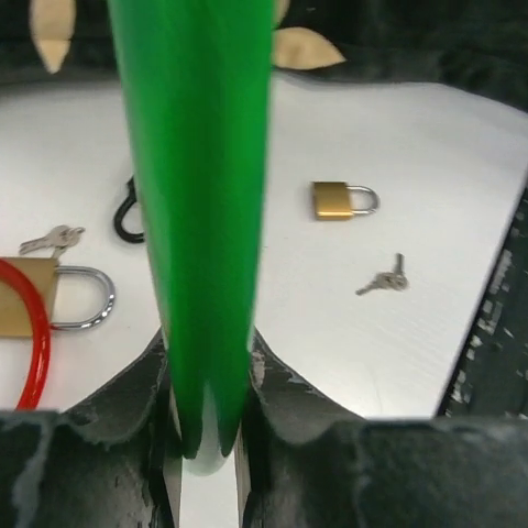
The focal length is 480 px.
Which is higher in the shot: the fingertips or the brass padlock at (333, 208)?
The brass padlock at (333, 208).
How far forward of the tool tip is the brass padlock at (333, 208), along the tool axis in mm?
About 220 millimetres.
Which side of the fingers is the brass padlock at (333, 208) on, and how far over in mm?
Right: 105 millimetres.
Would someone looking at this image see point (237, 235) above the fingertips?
Yes.
